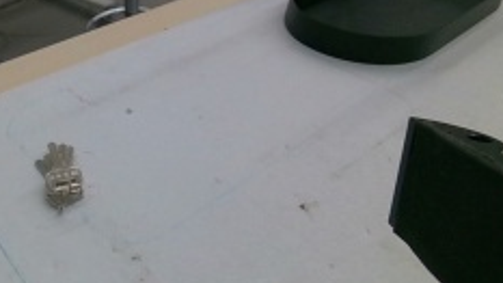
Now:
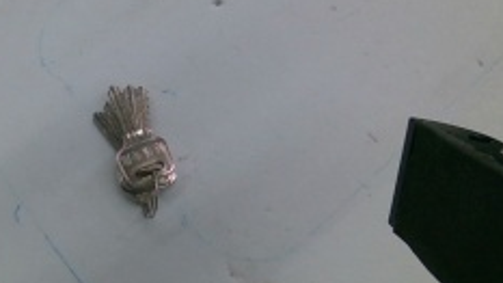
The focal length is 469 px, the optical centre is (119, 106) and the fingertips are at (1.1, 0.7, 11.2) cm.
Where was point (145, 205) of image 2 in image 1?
[60, 209]
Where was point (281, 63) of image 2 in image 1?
[164, 142]
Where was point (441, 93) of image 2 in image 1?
[262, 160]
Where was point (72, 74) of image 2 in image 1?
[26, 141]
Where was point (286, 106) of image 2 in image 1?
[164, 162]
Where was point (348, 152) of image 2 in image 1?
[201, 186]
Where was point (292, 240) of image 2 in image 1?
[158, 231]
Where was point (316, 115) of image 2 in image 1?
[182, 167]
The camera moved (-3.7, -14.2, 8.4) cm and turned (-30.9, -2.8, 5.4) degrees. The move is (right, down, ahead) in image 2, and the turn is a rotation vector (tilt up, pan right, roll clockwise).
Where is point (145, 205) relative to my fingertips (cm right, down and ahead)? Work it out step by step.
Match in image 1: (60, 209)
Lens distortion: small
With the camera's turn undone = (60, 209) rotated by (30.9, 2.8, -5.4) degrees = (80, -46)
Parallax in y = -46 - 205 = -251 px
Pixels from centre = -46 - 106 = -152 px
Depth = (focal length · move down - pixels from centre · move ahead) / parallax = (469 · (-14.2) - (-152) · 8.4) / (-251) = (-6659.8 - (-1276.8)) / (-251) = -5383 / (-251) = 21.4 cm
Right of the camera = (x - centre x) · depth / focal length = (145 - 119) · 21.4 / 469 = 1.2 cm
Down from the camera = (y - centre y) · depth / focal length = (205 - 106) · 21.4 / 469 = 4.5 cm
From the fingertips = (right, down, depth) - fingertips = (1.2, 4.5, 21.4) - (1.1, 0.7, 11.2) = (0.1, 3.8, 10.2) cm
Would the fingertips close on that exact spot? no
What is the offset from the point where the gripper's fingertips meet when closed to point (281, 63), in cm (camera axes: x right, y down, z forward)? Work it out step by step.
Match in image 1: (164, 142)
Lens distortion: small
With the camera's turn undone = (164, 142) rotated by (30.9, 2.8, -5.4) degrees = (185, -135)
Parallax in y = -135 - 63 = -198 px
Pixels from centre = -135 - 106 = -241 px
Depth = (focal length · move down - pixels from centre · move ahead) / parallax = (469 · (-14.2) - (-241) · 8.4) / (-198) = (-6659.8 - (-2024.4)) / (-198) = -4635.4 / (-198) = 23.4 cm
Right of the camera = (x - centre x) · depth / focal length = (281 - 119) · 23.4 / 469 = 8.1 cm
Down from the camera = (y - centre y) · depth / focal length = (63 - 106) · 23.4 / 469 = -2.1 cm
From the fingertips = (right, down, depth) - fingertips = (8.1, -2.1, 23.4) - (1.1, 0.7, 11.2) = (7.0, -2.8, 12.2) cm
Would the fingertips close on that exact spot? no
